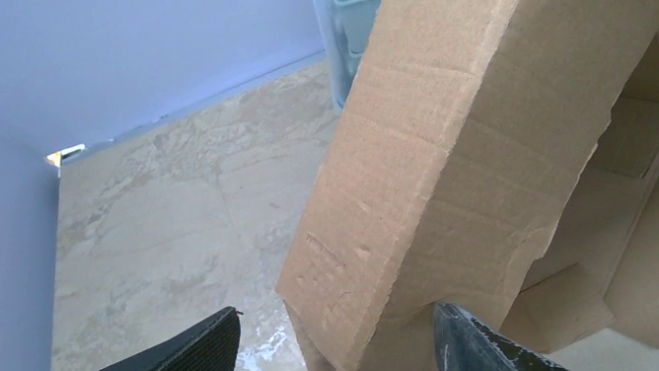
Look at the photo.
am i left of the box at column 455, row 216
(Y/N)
Y
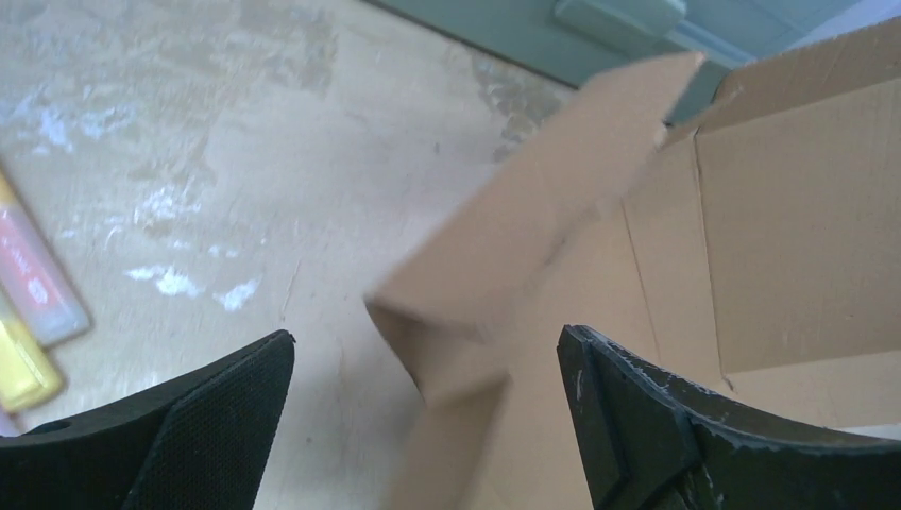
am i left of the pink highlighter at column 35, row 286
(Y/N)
N
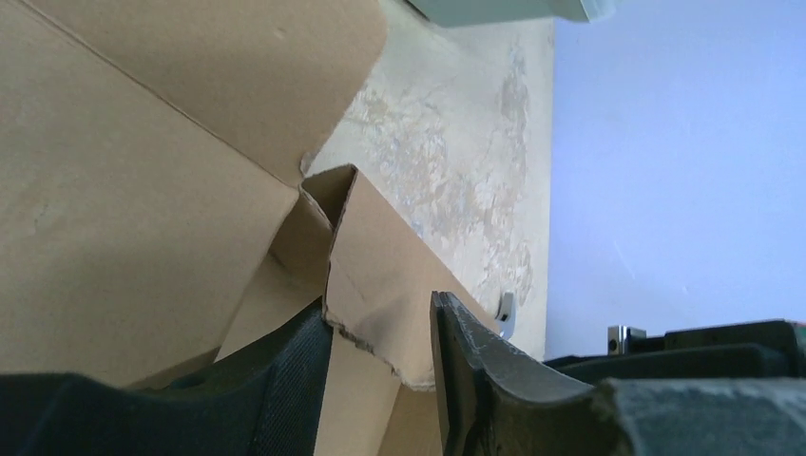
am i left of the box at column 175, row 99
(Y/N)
N
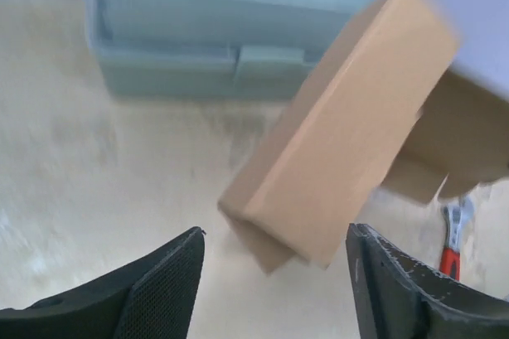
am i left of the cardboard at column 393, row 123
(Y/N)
Y
